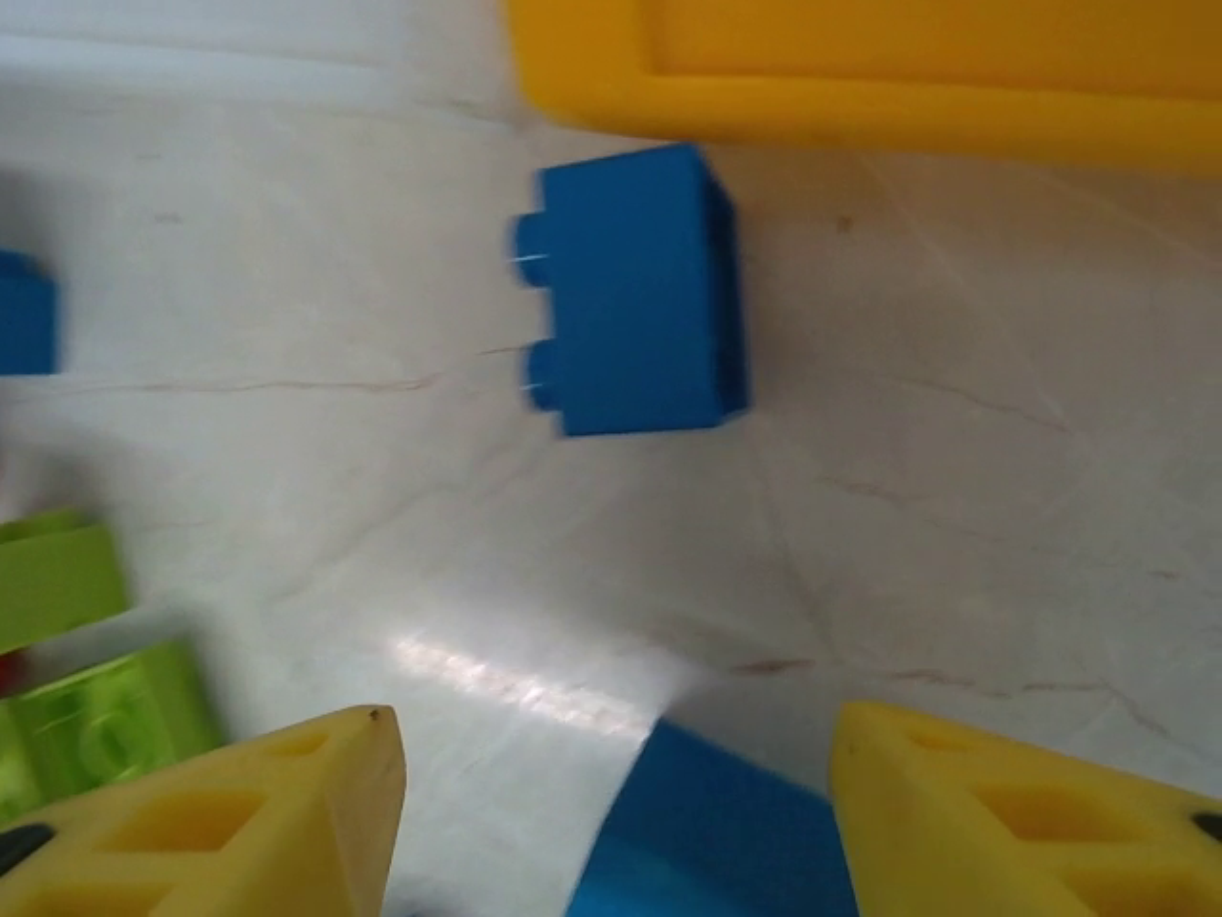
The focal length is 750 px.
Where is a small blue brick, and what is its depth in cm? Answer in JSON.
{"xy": [631, 243], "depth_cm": 8.4}
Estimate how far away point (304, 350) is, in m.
0.136
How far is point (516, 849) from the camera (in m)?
0.134
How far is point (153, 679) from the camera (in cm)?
14.2
